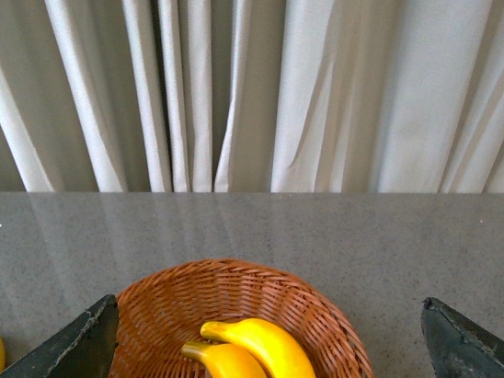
**What's the along-axis gap between the gripper tips and the banana @ (238,376) (mm)? Leave out the unit.**
112

**Where is the banana @ (238,376) left-right relative to the gripper fingers, and how far (mm)? Leave out the unit. Positive means left.**
10

